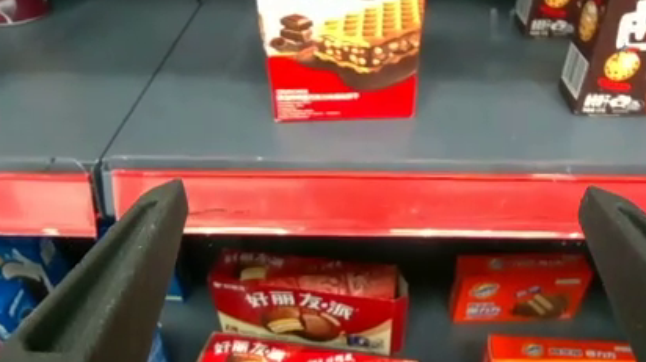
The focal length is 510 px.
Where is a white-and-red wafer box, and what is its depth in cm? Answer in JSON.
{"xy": [339, 24], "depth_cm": 29.8}
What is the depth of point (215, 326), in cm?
67.8
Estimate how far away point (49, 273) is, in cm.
66.8
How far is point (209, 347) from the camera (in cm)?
54.1
